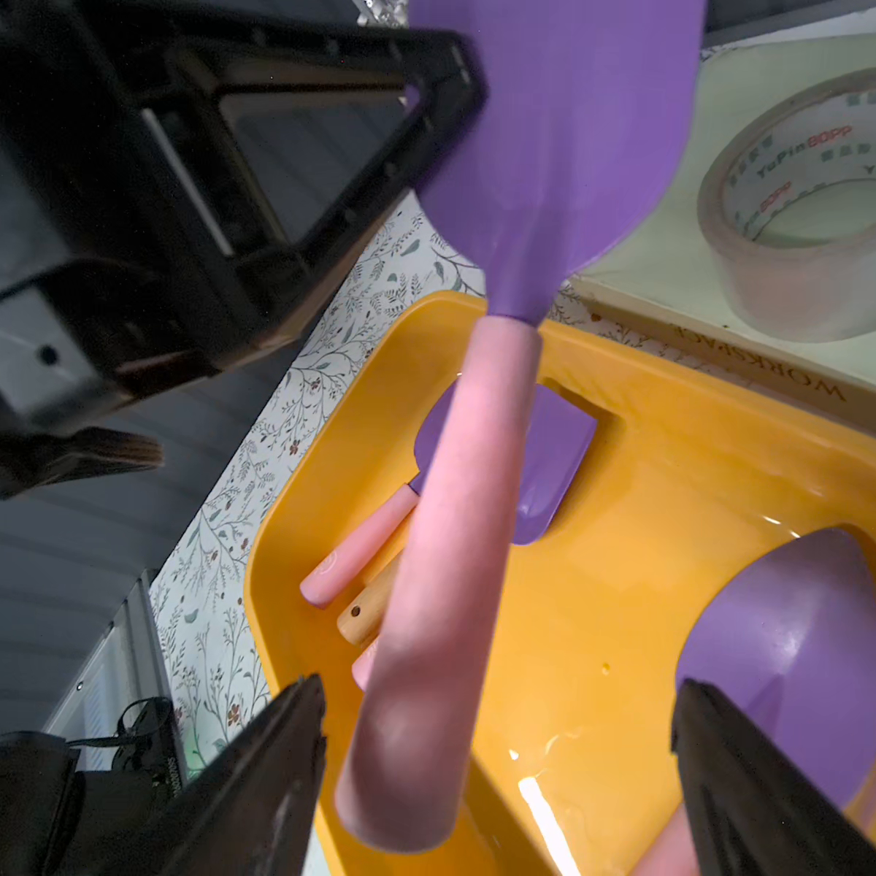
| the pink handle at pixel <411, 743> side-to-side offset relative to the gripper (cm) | 2 to the left |
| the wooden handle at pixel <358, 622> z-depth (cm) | 32 |
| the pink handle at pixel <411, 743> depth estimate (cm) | 9 |
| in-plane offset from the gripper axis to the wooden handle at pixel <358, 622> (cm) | 10 to the left, then 16 down |
